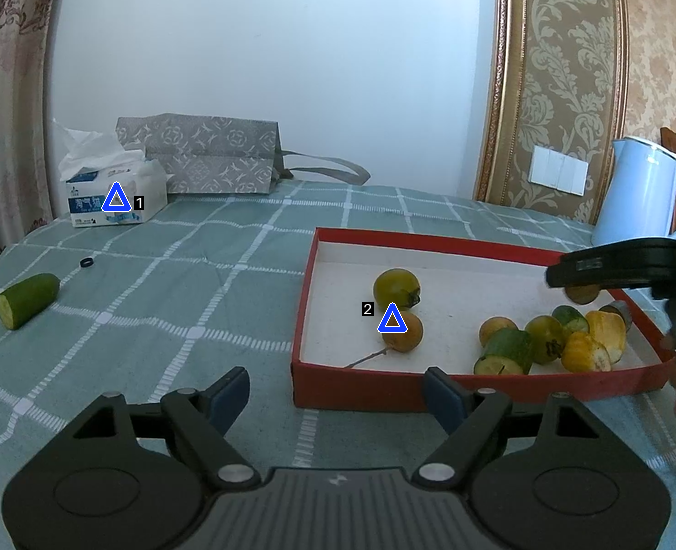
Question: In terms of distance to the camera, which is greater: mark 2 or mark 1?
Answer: Mark 1

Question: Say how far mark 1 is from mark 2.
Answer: 15.1 inches

